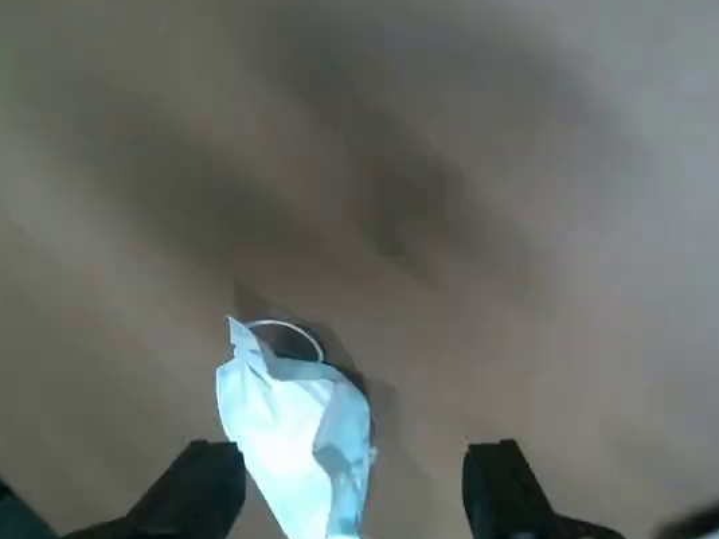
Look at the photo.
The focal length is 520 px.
[INFO] measured depth of the used mask near (297, 440): 12.0 inches
[INFO] more remote of the spot at (43, 6) and the spot at (585, 342): the spot at (43, 6)
[INFO] greater camera distance (the spot at (102, 284), the spot at (461, 161)): the spot at (102, 284)
[INFO] the used mask near (297, 440) ↔ the spot at (512, 59) distance: 9.2 inches
